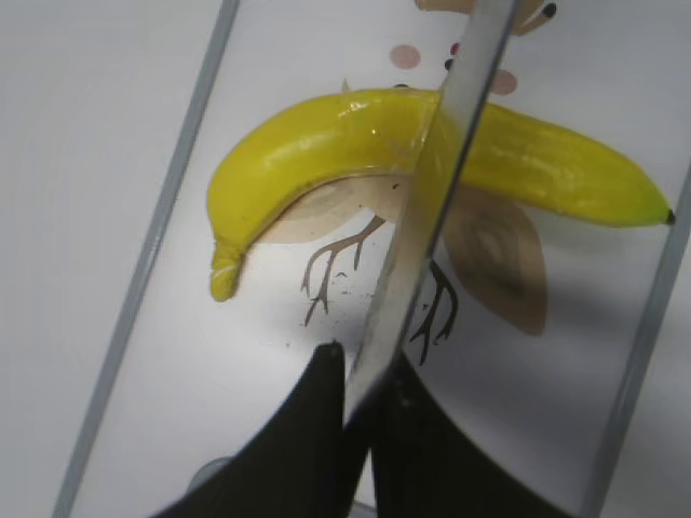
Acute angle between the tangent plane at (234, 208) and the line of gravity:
73°
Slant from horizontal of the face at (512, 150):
3°
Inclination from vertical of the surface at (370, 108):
63°
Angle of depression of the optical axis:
83°
